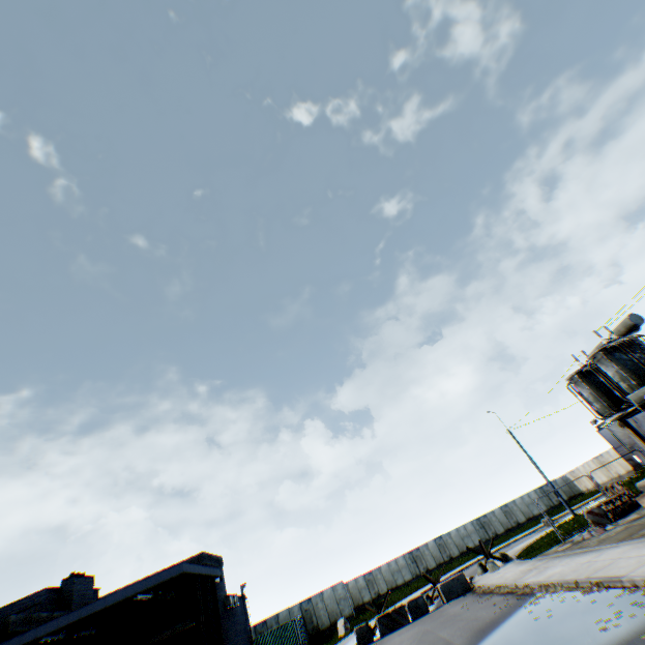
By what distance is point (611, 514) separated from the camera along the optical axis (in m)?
17.1

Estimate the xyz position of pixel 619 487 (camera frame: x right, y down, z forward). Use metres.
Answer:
(15.72, 8.72, 17.69)

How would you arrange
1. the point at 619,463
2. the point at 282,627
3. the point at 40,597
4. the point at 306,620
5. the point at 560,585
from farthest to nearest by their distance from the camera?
the point at 619,463 > the point at 306,620 > the point at 282,627 > the point at 40,597 > the point at 560,585

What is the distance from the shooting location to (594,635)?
21.8 ft

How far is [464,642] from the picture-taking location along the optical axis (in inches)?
403

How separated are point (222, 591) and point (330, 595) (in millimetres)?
18896

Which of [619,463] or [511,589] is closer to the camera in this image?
[511,589]

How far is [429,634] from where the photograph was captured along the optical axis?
13514 mm

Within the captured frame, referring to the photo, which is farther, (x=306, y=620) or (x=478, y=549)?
(x=306, y=620)

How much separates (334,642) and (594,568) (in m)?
22.9

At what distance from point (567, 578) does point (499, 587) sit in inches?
240

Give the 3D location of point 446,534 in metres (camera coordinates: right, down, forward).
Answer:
(17.60, 30.14, 47.22)

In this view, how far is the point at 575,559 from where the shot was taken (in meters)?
12.6

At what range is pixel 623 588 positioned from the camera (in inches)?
320

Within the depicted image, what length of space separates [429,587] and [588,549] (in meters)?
22.1

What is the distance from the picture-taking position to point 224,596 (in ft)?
69.4

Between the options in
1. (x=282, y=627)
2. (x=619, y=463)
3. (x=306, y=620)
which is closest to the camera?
(x=282, y=627)

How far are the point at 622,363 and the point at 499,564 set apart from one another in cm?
1470

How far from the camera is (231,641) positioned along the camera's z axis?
19.9 m

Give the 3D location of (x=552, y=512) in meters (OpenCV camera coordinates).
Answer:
(31.06, 25.78, 45.11)

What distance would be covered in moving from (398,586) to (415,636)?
3720cm

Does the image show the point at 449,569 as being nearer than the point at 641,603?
No

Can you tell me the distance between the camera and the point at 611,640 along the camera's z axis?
20.1 feet
